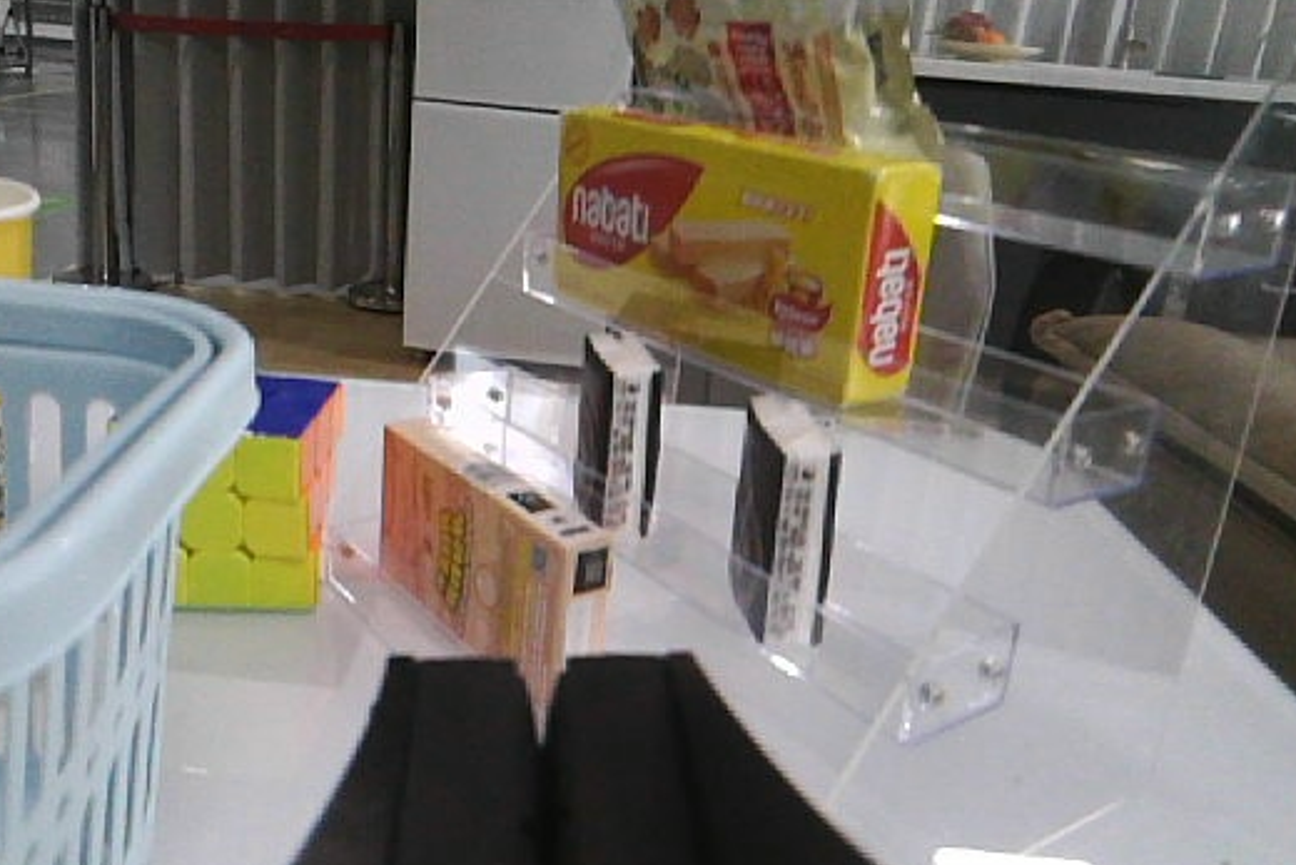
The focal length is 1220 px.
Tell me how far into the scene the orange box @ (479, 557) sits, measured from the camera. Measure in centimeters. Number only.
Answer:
53.1
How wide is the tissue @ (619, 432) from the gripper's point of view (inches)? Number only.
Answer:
1.4
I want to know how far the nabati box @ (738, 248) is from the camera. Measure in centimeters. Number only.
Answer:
50.3
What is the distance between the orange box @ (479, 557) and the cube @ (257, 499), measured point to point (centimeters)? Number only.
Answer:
11.0
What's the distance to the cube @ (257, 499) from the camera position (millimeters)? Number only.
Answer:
563
